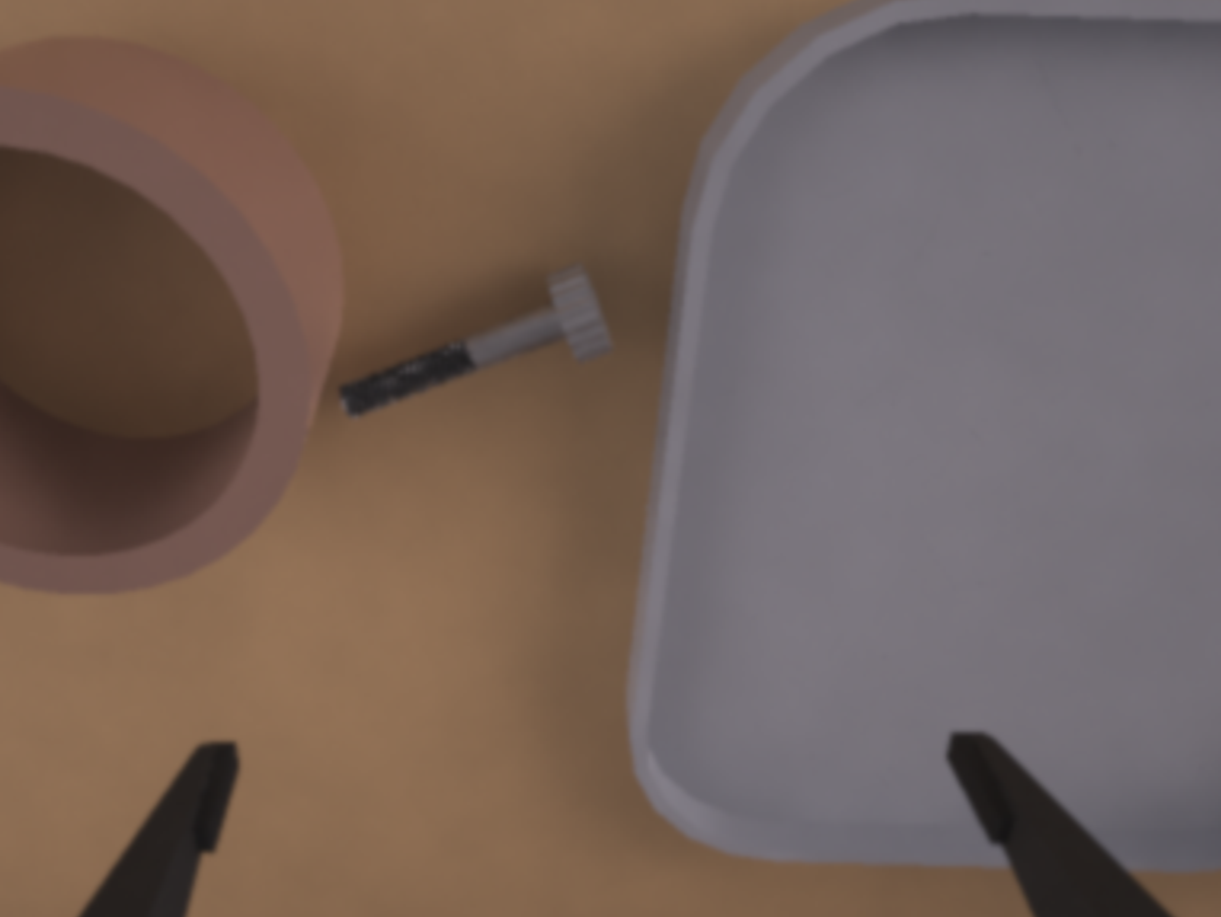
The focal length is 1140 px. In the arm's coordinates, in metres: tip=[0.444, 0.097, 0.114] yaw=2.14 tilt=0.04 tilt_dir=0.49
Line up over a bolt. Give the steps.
Bolt: pixel (490, 346)
Spot straight below the gripper: (550, 353)
Error right in the picture ≈ -0.012 m
Error up in the picture ≈ 0.007 m
Picture right, in the arm's axes = (cos(yaw), sin(yaw)) = (cos(2.14), sin(2.14)) = (-0.539, 0.842)
Picture up, in the arm's axes = (-sin(yaw), cos(yaw)) = (-0.842, -0.539)
Move = error right × picture right + error up × picture up = -0.012 × (-0.539, 0.842) + 0.007 × (-0.842, -0.539) = (0.001, -0.014) m
Goal = tip + move = (0.444, 0.097) + (0.001, -0.014) = (0.445, 0.083) m
Distance to move = √(0.001² + (-0.014)²) = 0.014 m
Lined up to begin with (within 0.02 m)? 0.014 < 0.02, so yes
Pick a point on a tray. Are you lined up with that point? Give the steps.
Tray: pixel (1078, 420)
Spot straight below the gripper: (550, 353)
Error right in the picture ≈ 0.115 m
Error up in the picture ≈ -0.017 m
Picture right, in the arm's axes = (cos(yaw), sin(yaw)) = (cos(2.14), sin(2.14)) = (-0.539, 0.842)
Picture up, in the arm's axes = (-sin(yaw), cos(yaw)) = (-0.842, -0.539)
Move = error right × picture right + error up × picture up = 0.115 × (-0.539, 0.842) + (-0.017) × (-0.842, -0.539) = (-0.048, 0.106) m
Goal = tip + move = (0.444, 0.097) + (-0.048, 0.106) = (0.396, 0.203) m
Distance to move = √((-0.048)² + 0.106²) = 0.116 m
Lined up (within 0.02 m)? 0.116 ≥ 0.02, so no
